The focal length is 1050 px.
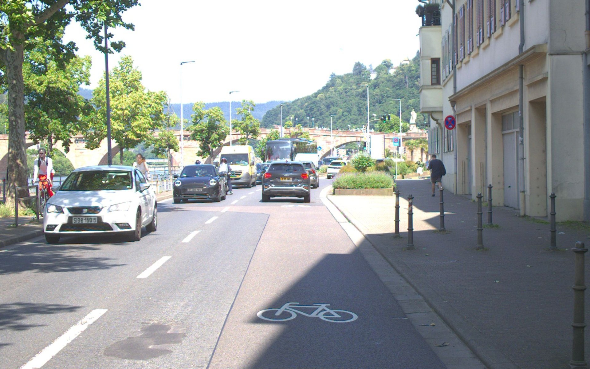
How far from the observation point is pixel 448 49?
5096cm

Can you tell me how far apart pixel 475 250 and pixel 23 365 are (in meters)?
9.92

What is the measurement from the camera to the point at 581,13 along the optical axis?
2254cm

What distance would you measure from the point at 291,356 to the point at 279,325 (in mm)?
1462

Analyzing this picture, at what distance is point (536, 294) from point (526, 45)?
16985 millimetres

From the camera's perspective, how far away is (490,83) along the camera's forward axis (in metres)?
32.9

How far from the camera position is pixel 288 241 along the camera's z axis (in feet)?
62.6

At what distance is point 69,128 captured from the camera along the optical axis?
5100 centimetres

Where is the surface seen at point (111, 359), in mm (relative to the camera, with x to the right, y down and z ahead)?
(-1392, 1356, 8052)

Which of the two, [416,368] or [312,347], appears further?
[312,347]

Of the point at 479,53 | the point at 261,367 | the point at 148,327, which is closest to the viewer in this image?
the point at 261,367

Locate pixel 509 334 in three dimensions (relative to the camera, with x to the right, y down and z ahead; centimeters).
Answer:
(184, 130, 894)

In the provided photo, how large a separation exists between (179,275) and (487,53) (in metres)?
23.4

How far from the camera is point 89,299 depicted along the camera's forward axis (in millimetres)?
11278

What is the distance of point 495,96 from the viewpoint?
107 feet

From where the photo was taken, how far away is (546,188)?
992 inches

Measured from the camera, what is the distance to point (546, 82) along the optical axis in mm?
24092

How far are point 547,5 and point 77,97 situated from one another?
1262 inches

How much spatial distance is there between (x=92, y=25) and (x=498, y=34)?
12.0 metres

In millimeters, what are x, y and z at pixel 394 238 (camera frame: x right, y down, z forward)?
(1818, 1028, 18951)

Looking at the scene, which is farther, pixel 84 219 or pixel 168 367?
pixel 84 219

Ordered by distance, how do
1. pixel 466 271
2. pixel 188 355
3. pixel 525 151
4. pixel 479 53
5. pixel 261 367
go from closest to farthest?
1. pixel 261 367
2. pixel 188 355
3. pixel 466 271
4. pixel 525 151
5. pixel 479 53

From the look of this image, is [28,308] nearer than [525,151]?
Yes
